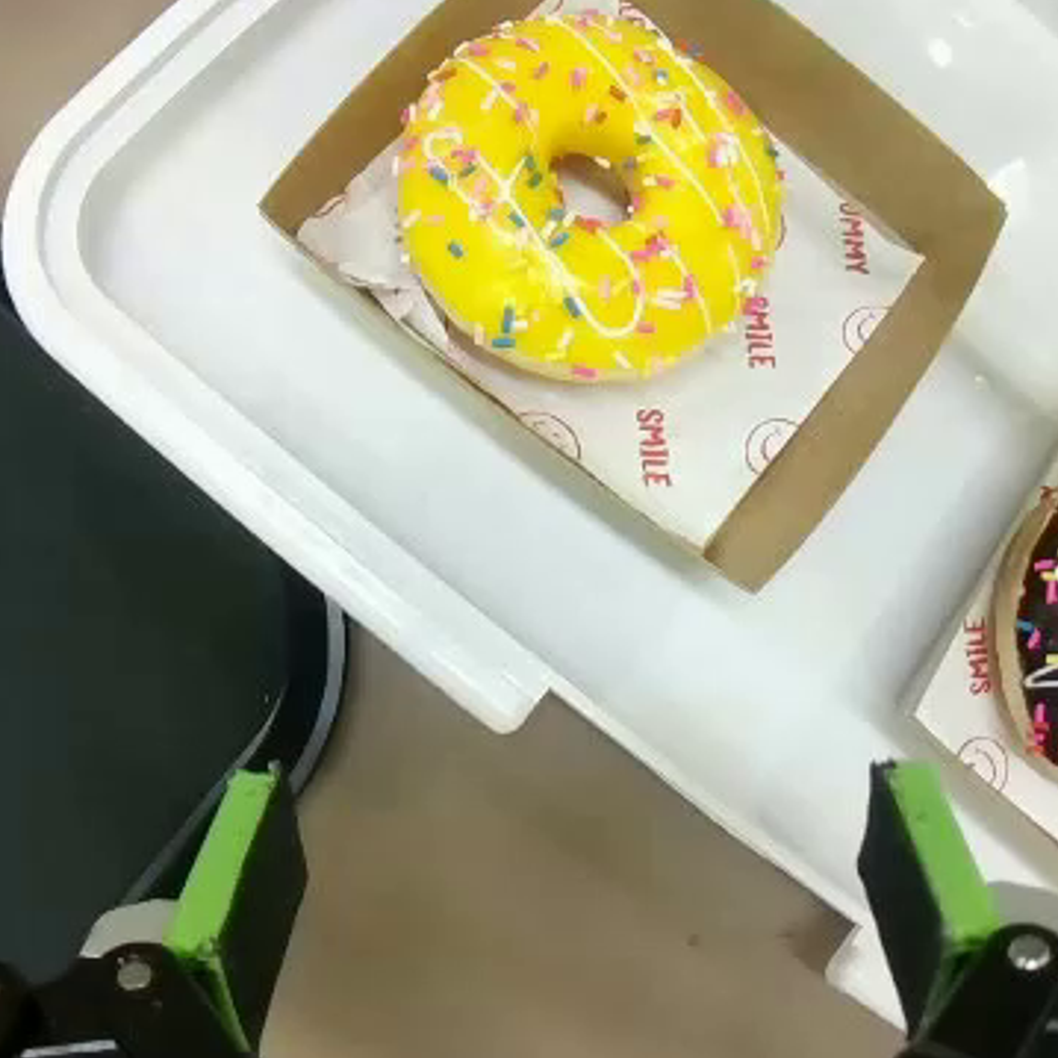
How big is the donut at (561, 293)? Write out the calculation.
True size ≈ 9.0 cm
Edge pixels: (463, 45), (701, 342)
Size in the image = √((701 - 463)² + (342 - 45)²) = 381 px
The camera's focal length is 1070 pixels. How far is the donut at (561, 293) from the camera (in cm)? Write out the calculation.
Depth = focal length · true size / size in the image = 1070 · 9.0 / 381 = 25.3 cm
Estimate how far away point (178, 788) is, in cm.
23.7
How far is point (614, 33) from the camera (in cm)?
24.1
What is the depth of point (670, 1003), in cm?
24.6
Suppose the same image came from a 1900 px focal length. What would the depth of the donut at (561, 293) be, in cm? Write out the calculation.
Depth = focal length · true size / size in the image = 1900 · 9.0 / 381 = 44.9 cm
